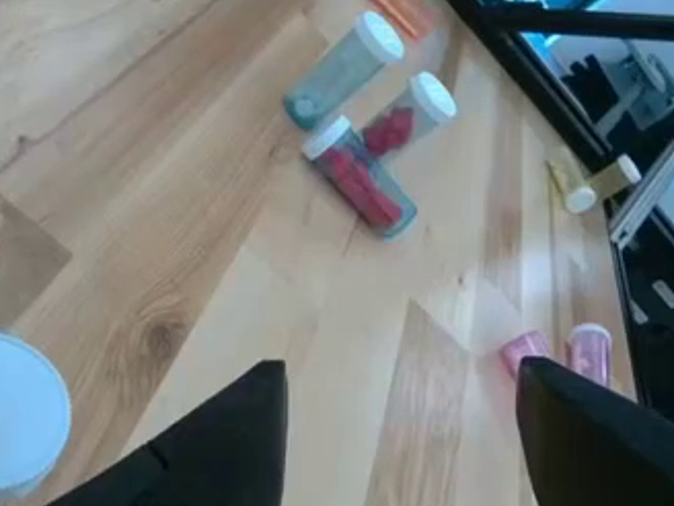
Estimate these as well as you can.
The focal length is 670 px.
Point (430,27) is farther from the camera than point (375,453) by 334 mm.
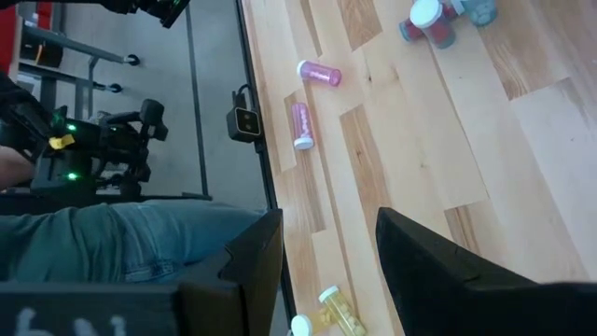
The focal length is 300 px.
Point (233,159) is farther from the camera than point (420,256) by 1865 mm.
